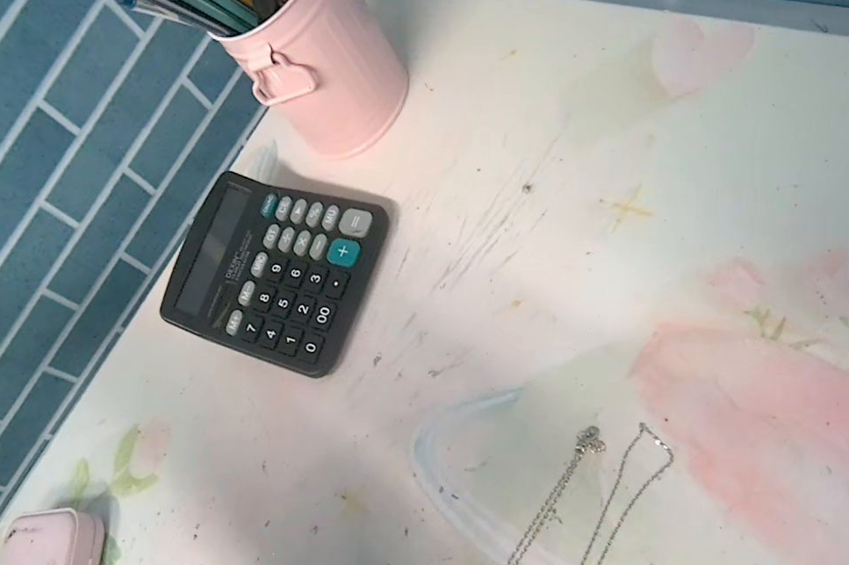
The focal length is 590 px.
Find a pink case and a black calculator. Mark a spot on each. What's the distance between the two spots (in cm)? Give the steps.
Pink case: at (322, 61), depth: about 37.6 cm
Black calculator: at (276, 263), depth: about 41.7 cm
Offset in the image plane: about 11.9 cm
Depth offset = 41.7 - 37.6 = 4.1 cm
Total distance = sqrt(offset in the image plane^2 + depth offset^2) = sqrt(11.9^2 + 4.1^2) = 12.6 cm
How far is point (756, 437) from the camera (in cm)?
26.4
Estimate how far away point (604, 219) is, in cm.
33.2
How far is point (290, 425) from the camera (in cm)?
39.5
